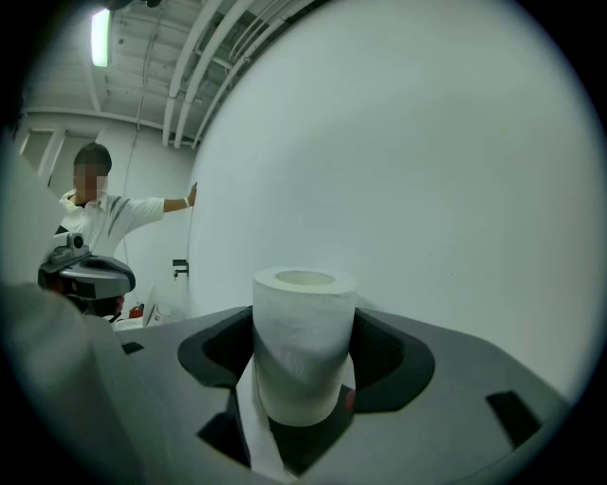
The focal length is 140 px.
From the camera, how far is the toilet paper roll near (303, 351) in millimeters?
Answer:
65
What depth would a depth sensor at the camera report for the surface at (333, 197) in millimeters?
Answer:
134
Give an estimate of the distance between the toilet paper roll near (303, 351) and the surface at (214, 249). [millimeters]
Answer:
390
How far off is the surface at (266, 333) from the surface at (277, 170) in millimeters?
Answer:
201
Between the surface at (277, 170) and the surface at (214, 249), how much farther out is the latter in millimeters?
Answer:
167
